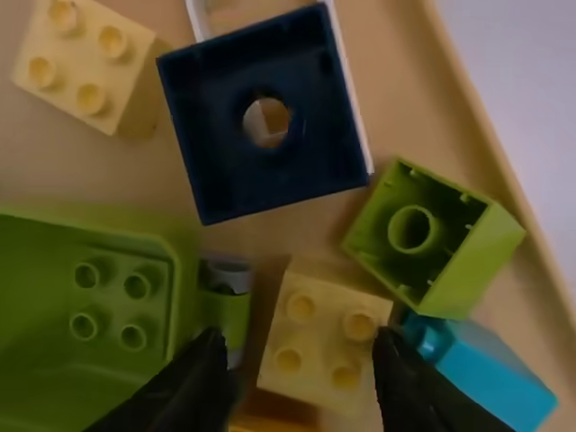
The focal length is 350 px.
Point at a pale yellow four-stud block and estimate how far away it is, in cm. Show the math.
Pixel: (324, 337)
Edge pixels: (311, 403), (345, 267)
Size in pixels = √((345 - 311)² + (403 - 267)²) = 140 px
Actual size ≈ 4.3 cm
Depth = focal length · actual size / size in pixels = 350 · 4.3 / 140 = 10.8 cm
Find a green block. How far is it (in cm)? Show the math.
Pixel: (432, 234)
Edge pixels: (371, 194), (488, 281)
Size in pixels = √((488 - 371)² + (281 - 194)²) = 146 px
Actual size ≈ 4.0 cm
Depth = focal length · actual size / size in pixels = 350 · 4.0 / 146 = 9.6 cm
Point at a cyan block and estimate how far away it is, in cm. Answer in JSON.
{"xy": [486, 369], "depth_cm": 8.6}
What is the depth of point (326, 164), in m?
0.066
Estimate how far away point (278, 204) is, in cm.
6.8
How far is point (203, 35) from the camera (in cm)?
10.8
